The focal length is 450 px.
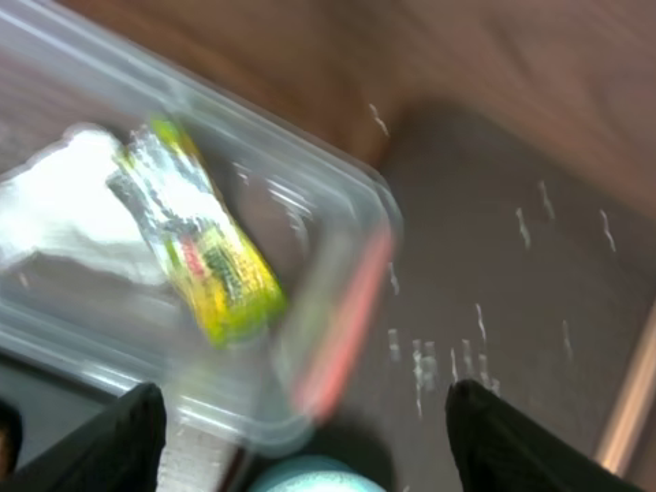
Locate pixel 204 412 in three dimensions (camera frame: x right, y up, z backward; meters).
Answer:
(-0.081, -0.108, -0.283)

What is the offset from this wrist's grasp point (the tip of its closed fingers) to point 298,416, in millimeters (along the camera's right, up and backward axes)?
(-14, -81, -203)

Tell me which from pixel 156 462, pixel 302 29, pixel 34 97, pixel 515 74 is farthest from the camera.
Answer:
pixel 515 74

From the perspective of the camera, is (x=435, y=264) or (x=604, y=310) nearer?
(x=435, y=264)

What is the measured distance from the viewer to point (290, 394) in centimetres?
29.3

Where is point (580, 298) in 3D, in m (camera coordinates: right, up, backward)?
(0.198, -0.041, -0.357)

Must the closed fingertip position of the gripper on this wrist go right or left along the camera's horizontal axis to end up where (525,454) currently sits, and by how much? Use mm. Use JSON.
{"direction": "right", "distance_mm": 34}

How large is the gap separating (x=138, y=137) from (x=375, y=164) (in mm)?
157

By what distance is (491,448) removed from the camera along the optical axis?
76mm

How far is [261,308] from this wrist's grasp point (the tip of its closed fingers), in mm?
197

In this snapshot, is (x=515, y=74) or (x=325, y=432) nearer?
(x=325, y=432)

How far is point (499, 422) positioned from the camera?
0.074 meters

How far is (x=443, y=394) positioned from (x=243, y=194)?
0.202 metres

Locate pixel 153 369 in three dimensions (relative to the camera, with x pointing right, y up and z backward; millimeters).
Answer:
(-111, -78, -275)

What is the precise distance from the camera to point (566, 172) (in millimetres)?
354

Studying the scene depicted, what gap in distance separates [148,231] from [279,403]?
14.1cm

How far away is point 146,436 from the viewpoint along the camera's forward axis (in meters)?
0.084

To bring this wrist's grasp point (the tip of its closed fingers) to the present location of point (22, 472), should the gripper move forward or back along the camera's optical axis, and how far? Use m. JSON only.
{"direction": "back", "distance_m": 0.039}

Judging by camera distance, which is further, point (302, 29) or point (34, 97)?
point (302, 29)

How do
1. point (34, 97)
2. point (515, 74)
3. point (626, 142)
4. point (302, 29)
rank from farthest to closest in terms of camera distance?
point (626, 142), point (515, 74), point (302, 29), point (34, 97)

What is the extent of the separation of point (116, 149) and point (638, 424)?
449 mm

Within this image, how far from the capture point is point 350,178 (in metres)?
0.209

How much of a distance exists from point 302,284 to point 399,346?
0.084 meters

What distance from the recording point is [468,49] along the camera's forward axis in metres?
0.333

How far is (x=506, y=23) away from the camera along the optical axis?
0.341 m

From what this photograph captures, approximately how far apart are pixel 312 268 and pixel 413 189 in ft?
0.304

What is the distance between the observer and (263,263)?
11.27 inches
